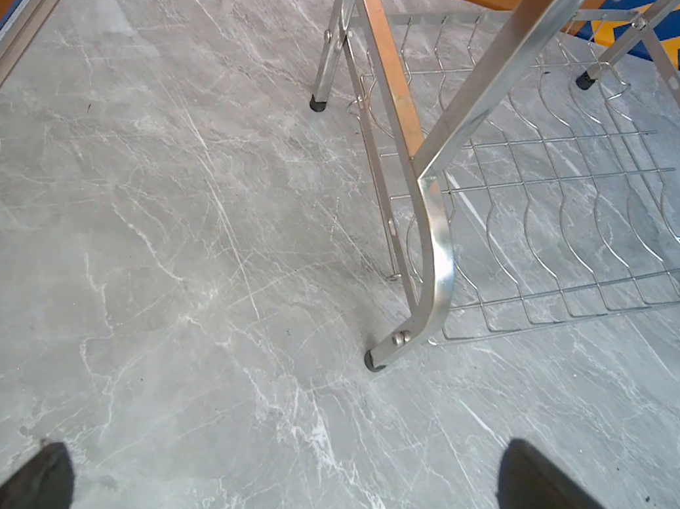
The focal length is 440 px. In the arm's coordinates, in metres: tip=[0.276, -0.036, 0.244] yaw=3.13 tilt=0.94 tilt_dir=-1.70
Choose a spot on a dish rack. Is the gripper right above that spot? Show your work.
Dish rack: pixel (534, 229)
Going straight down, the gripper lands at: (231, 457)
Offset right in the picture ≈ 0.269 m
Offset up in the picture ≈ 0.172 m
Picture right, in the arm's axes = (cos(yaw), sin(yaw)) = (cos(3.13), sin(3.13)) = (-1.000, 0.012)
Picture up, in the arm's axes = (-sin(yaw), cos(yaw)) = (-0.012, -1.000)
Move = offset right × picture right + offset up × picture up = 0.269 × (-1.000, 0.012) + 0.172 × (-0.012, -1.000) = (-0.271, -0.169) m
Target = tip + move = (0.276, -0.036) + (-0.271, -0.169) = (0.005, -0.205) m
Length of the move = √((-0.271)² + (-0.169)²) = 0.319 m
Lined up (within 0.02 m)? 0.319 ≥ 0.02, so no
